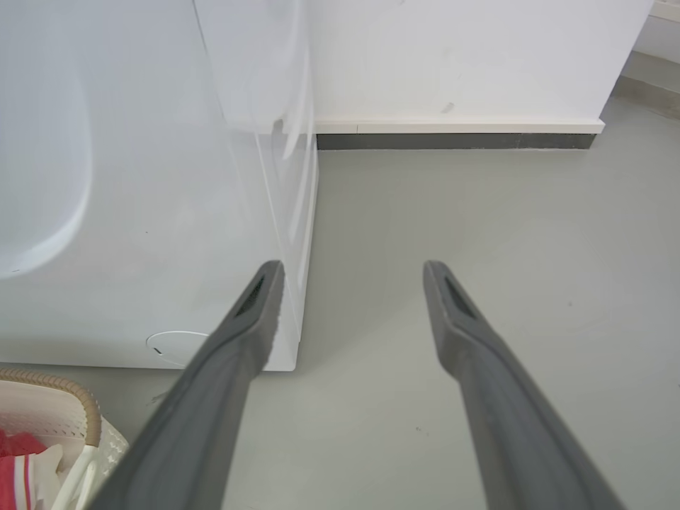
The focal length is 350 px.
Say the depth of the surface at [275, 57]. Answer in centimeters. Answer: Looks like 33.8cm.
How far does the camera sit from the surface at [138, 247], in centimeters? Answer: Close to 28.3cm.
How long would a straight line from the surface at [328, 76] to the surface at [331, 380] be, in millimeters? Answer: Around 641mm, point to point.
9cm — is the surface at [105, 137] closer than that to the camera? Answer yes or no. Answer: No.
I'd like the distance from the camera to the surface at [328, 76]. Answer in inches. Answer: Approximately 30.4in.
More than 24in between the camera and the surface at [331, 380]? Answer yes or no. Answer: No.
